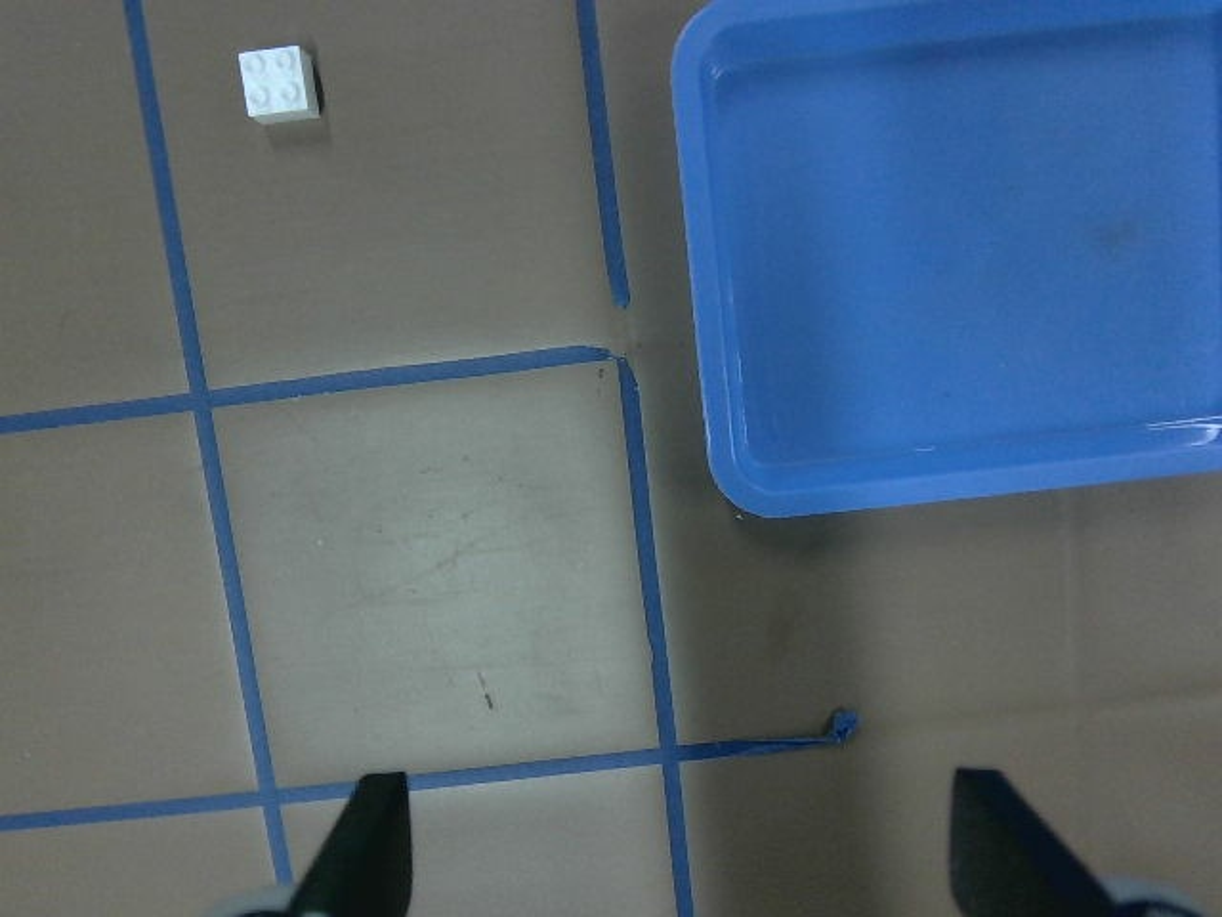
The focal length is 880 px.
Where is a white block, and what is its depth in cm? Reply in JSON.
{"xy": [277, 75], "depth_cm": 47.0}
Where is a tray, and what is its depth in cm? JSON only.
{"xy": [951, 201], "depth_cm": 48.2}
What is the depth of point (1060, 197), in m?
0.48
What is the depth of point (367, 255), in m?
0.49
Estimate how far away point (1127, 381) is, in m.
0.49
